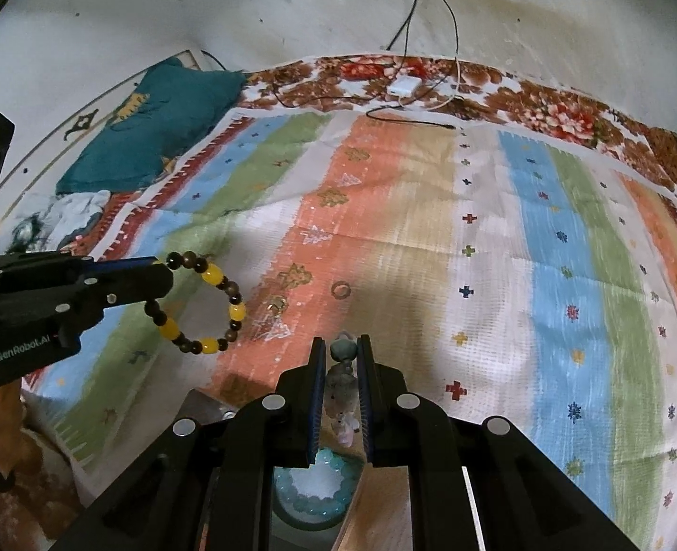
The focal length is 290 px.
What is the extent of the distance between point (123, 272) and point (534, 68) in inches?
42.74

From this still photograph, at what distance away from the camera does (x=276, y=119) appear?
648 millimetres

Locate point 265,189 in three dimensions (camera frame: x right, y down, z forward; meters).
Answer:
(-0.120, -0.140, 0.451)

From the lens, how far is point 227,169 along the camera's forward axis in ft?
1.704

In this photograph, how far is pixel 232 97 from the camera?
29.17 inches

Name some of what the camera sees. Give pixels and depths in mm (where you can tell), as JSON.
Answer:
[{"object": "small clear pendant", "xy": [277, 305]}, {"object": "light blue bracelet", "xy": [317, 485]}, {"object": "teal pillow", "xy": [156, 129], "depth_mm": 560}]

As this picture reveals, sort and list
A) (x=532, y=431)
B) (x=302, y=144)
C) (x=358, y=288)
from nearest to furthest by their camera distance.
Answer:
(x=532, y=431) → (x=358, y=288) → (x=302, y=144)

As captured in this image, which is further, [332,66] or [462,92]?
[332,66]

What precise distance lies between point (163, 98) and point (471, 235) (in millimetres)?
913

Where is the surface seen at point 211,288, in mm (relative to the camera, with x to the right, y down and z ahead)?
(-157, 15, 335)

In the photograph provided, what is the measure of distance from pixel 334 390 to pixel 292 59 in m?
1.138

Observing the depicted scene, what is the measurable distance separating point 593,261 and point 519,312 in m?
0.172

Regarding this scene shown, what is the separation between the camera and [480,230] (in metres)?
0.337

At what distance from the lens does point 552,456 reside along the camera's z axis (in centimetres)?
16.7

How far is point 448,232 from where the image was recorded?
0.348 meters

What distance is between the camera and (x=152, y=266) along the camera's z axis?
130 millimetres

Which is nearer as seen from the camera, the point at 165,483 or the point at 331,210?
the point at 165,483

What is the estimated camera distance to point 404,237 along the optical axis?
1.153 ft
